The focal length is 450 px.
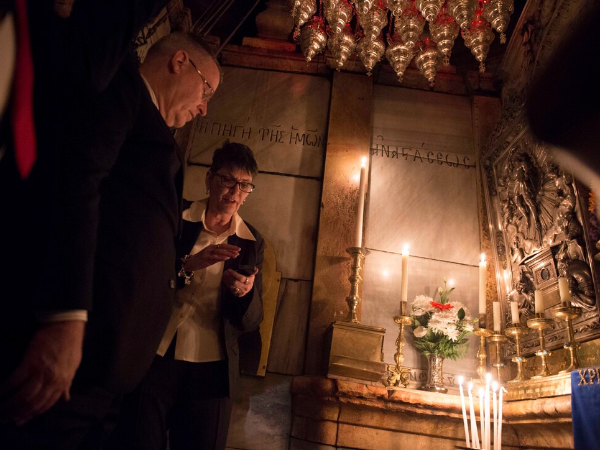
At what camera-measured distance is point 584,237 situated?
2.47 meters

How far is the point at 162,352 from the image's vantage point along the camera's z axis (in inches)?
72.3

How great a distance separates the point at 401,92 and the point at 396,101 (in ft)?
0.37

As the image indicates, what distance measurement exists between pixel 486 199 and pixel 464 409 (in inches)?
72.8

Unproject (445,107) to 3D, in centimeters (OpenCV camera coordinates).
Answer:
(129, -104, 400)

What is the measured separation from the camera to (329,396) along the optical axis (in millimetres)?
2599

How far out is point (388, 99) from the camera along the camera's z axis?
4005 mm

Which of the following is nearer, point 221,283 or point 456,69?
point 221,283

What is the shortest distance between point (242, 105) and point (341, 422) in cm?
261

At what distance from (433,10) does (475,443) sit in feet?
8.46

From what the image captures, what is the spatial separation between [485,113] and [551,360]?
2.18 meters

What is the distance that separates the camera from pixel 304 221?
348cm

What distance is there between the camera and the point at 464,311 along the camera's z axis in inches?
120

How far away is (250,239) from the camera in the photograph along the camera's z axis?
219 cm

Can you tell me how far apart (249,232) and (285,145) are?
1698 millimetres

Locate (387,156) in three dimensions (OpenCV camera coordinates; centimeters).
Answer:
(73, -57, 376)

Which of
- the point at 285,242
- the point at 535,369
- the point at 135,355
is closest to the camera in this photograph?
the point at 135,355

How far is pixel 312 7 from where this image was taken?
313cm

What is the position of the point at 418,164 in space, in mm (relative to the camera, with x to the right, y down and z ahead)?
(985, -506, 3756)

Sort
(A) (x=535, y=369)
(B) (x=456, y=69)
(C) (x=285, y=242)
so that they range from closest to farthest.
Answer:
(A) (x=535, y=369), (C) (x=285, y=242), (B) (x=456, y=69)

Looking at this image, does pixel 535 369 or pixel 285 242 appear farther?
pixel 285 242

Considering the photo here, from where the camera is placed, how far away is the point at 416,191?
3.65 metres

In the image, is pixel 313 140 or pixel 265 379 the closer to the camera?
pixel 265 379
